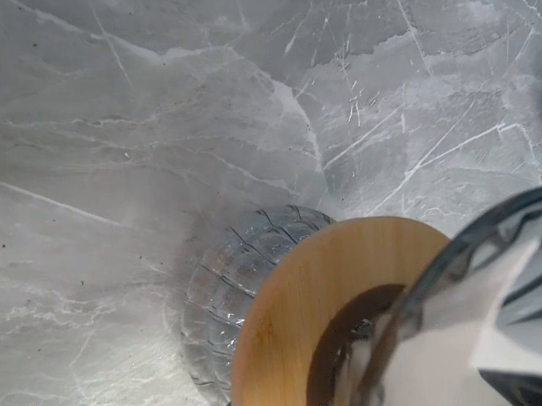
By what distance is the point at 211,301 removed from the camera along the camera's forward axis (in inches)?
8.54

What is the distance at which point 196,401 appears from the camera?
21.1 centimetres

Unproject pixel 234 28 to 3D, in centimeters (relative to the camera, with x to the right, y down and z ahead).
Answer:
(-1.8, -8.3, 23.0)

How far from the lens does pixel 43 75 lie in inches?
7.65

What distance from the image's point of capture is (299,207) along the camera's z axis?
238mm

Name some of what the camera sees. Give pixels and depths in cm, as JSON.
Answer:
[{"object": "dripper", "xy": [284, 360], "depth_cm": 11.7}]

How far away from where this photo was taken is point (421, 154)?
27.5 centimetres

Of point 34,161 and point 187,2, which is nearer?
point 34,161

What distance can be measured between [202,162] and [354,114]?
0.098 meters

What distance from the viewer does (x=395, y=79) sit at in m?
0.269

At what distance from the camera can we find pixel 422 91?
10.92 inches

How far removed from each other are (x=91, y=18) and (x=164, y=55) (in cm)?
3.3

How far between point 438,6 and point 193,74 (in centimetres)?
17.2

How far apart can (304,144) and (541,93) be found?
0.212 metres

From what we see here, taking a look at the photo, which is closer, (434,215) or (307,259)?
(307,259)

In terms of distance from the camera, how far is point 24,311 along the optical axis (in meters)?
0.185

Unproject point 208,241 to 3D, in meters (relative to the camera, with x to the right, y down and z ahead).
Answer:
(-0.032, 0.020, 0.218)

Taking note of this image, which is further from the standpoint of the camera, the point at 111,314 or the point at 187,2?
the point at 187,2
